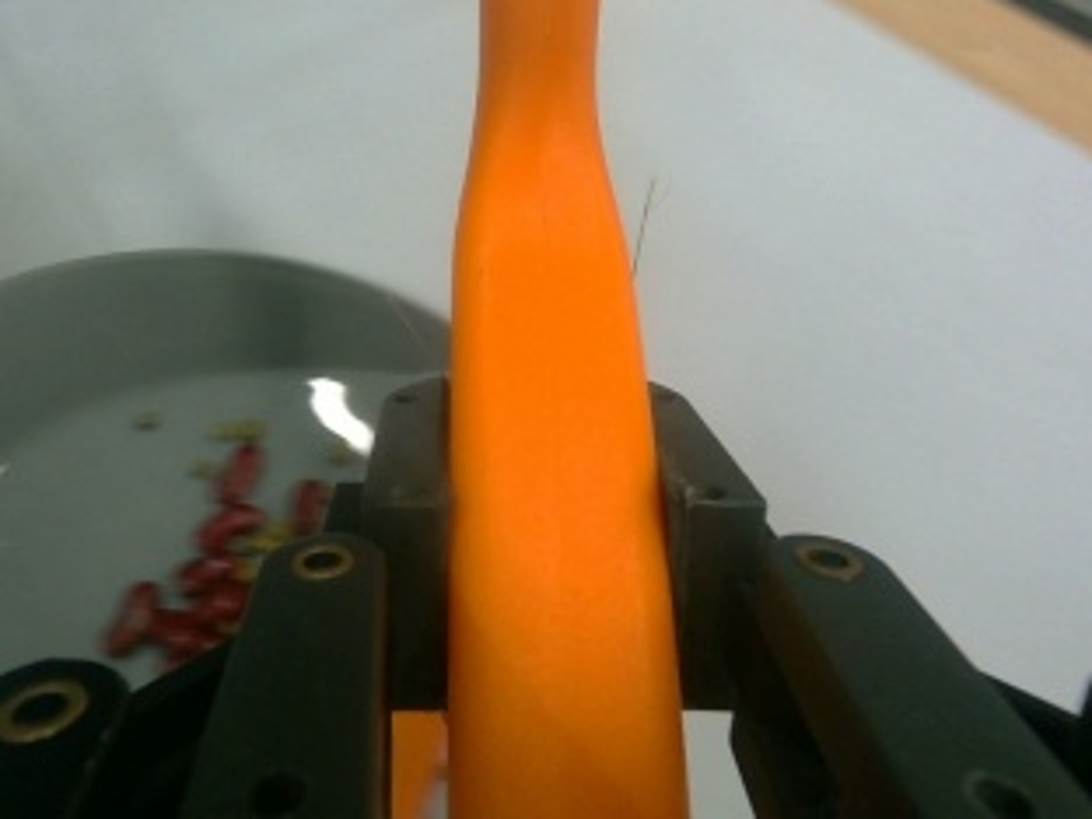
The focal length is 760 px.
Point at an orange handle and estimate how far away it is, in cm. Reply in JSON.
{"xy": [561, 705], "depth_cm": 7.0}
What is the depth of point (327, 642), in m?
0.060
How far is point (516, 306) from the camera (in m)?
0.093
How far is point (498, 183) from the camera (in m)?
0.104
